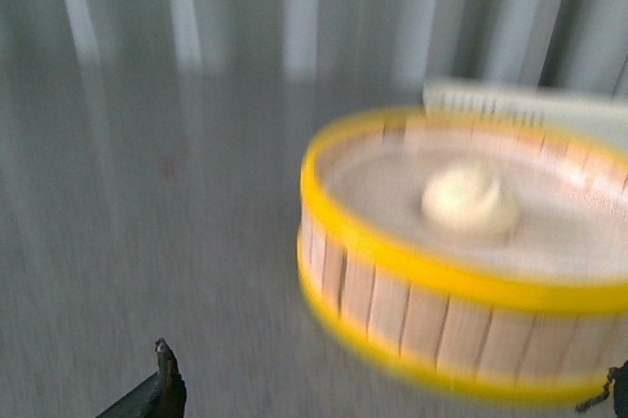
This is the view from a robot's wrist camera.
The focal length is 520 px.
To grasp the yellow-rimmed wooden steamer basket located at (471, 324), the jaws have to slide right.
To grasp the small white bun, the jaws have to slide right.
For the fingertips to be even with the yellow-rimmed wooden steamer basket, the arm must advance ninety-six millimetres.
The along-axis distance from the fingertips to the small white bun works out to one hundred ninety millimetres.
